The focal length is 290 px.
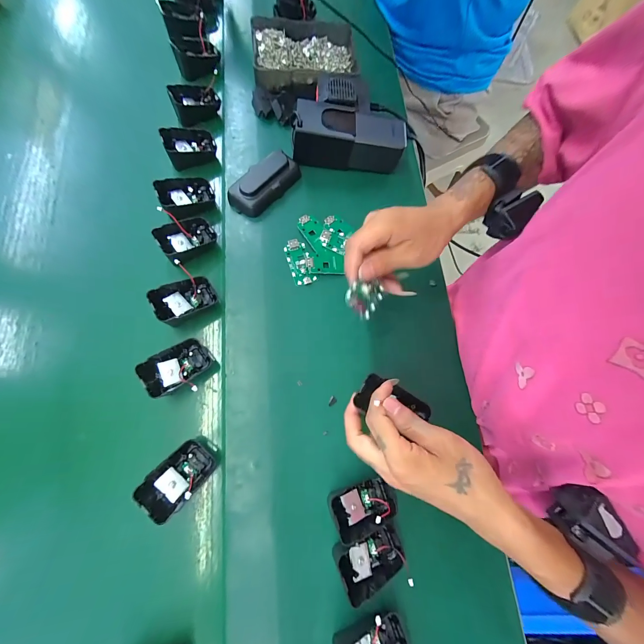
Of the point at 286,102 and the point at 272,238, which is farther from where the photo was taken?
the point at 286,102

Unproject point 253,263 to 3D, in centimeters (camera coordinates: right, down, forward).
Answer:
(-9.1, -7.8, 38.1)

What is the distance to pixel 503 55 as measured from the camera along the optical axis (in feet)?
1.926

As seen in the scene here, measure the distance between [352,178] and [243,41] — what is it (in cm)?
34.2

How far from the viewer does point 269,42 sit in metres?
0.454

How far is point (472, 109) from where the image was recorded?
636 mm

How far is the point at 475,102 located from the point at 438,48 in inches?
5.63

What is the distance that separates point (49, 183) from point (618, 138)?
621 millimetres

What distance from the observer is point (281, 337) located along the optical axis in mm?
361

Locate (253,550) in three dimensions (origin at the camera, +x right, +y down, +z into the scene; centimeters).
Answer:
(-6.9, 23.2, 29.3)

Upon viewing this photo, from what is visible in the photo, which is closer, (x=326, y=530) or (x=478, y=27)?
(x=326, y=530)

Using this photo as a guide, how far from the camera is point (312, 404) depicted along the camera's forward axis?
0.337 metres

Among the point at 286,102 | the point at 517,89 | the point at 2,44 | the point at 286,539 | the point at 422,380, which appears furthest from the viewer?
the point at 517,89

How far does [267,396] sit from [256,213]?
0.798 ft

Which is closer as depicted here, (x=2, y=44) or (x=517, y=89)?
(x=2, y=44)

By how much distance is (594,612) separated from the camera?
0.213 m

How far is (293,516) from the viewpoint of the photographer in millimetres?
304

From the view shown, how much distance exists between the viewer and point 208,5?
513mm

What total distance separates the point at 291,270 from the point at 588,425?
322 mm

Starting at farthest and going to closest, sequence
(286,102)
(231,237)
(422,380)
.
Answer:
(286,102) > (231,237) > (422,380)

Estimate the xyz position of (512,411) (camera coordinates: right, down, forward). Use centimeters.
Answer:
(18.6, 8.7, 28.1)

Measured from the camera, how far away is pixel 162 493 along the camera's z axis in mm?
283

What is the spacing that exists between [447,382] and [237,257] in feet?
1.003
